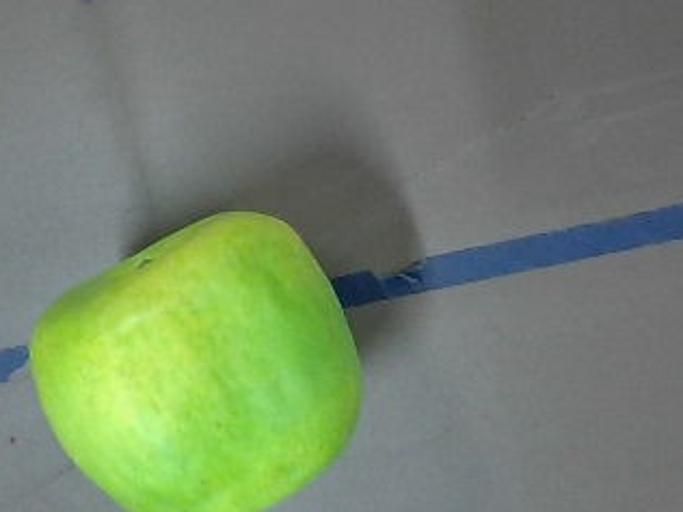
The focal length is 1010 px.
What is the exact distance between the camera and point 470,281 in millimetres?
291

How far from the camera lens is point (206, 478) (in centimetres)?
23.8

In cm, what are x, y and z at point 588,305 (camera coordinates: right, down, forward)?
(7.1, 1.4, 29.0)

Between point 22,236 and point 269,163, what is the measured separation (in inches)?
3.09

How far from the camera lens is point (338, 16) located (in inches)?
10.91

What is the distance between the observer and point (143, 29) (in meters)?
0.283

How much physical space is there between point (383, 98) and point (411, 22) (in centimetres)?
2.2

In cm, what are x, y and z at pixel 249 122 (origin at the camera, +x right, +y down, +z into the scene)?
(-2.6, -3.8, 28.6)

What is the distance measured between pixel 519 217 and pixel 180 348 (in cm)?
10.7

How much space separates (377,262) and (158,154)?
0.071 metres

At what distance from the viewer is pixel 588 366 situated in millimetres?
294

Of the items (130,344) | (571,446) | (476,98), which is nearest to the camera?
(130,344)

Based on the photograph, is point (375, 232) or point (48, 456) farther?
point (48, 456)

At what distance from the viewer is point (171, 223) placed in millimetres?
296

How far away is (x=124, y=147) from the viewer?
29.1 centimetres

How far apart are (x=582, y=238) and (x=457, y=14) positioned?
0.072 m

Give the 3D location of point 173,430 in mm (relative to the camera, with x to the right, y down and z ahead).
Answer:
(-39, 41, 235)

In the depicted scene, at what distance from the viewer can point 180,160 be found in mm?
291

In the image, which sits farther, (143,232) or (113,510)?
(113,510)

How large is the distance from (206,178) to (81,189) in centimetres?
3.8

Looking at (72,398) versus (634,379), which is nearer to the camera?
(72,398)

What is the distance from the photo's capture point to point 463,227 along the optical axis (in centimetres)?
28.8

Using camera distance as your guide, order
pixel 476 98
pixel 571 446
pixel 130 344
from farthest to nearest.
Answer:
pixel 571 446, pixel 476 98, pixel 130 344
